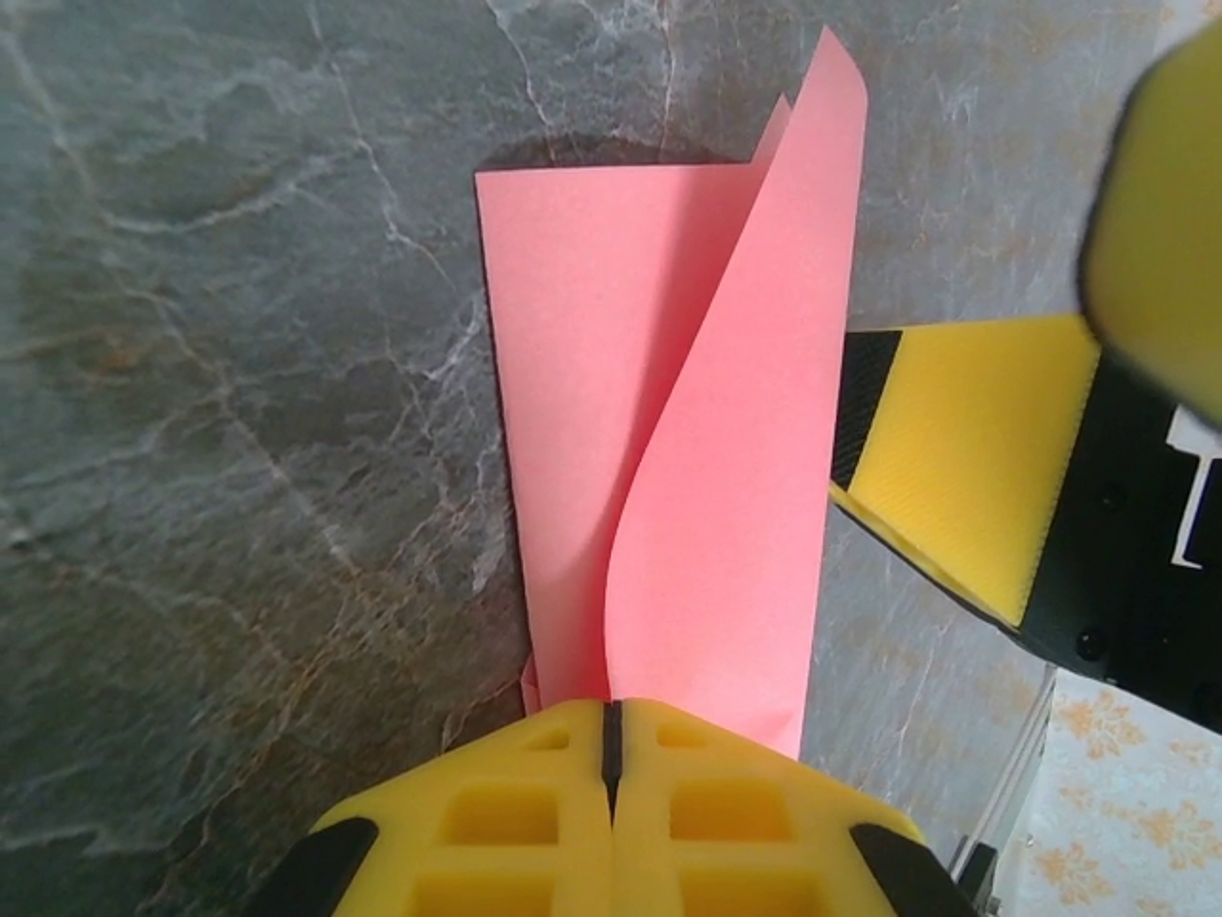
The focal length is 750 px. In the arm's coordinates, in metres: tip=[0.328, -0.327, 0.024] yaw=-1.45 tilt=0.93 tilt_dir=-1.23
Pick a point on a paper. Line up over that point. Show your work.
Paper: at (673, 297)
Where the gripper would land: (565, 717)
Offset right in the image ≈ 0.021 m
Offset up in the image ≈ 0.053 m
Image right, in the arm's axes = (cos(yaw), sin(yaw)) = (cos(-1.45), sin(-1.45)) = (0.121, -0.993)
Image up, in the arm's axes = (-sin(yaw), cos(yaw)) = (0.993, 0.121)
Move = offset right · image right + offset up · image up = 0.021 · (0.121, -0.993) + 0.053 · (0.993, 0.121) = (0.055, -0.014) m
Target = tip + move = (0.328, -0.327) + (0.055, -0.014) = (0.383, -0.341) m
Length of the move = √(0.055² + (-0.014)²) = 0.057 m
Already lined up (within 0.02 m)? 0.057 ≥ 0.02, so no
